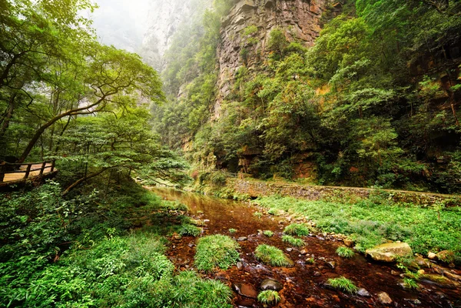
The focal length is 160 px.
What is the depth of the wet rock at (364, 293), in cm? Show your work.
Edge pixels: (357, 290), (370, 295)
Actual span ~ 34.9 cm
Span in pixels = sqrt((370 - 357)**2 + (295 - 290)**2) = 14 px
Depth = focal length * actual span / span in pixels = 160 * 34.9 / 14 = 398.9 cm
